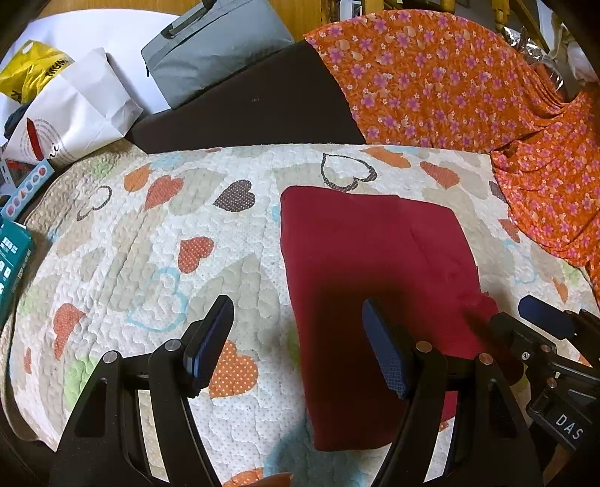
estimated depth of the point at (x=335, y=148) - 45.9 cm.
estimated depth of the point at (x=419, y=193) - 35.5 cm.
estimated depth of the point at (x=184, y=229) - 32.7 cm.
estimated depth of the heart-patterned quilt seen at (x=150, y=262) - 28.7 cm.
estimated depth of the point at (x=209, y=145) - 52.2 cm.
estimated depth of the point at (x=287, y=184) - 37.4 cm.
